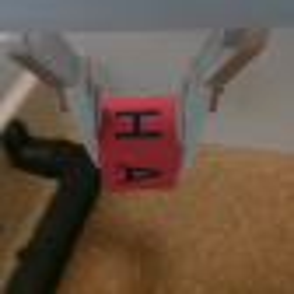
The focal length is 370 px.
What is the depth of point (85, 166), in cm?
27.0
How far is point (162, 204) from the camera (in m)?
0.43
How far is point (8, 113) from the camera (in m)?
0.28
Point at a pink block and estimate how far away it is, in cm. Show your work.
Pixel: (138, 148)
Opposite edges: (98, 146), (175, 140)
Size in the image = √((175 - 98)² + (146 - 140)²) = 77 px
Real size ≈ 3.7 cm
Depth = focal length · real size / size in the image = 370 · 3.7 / 77 = 17.8 cm
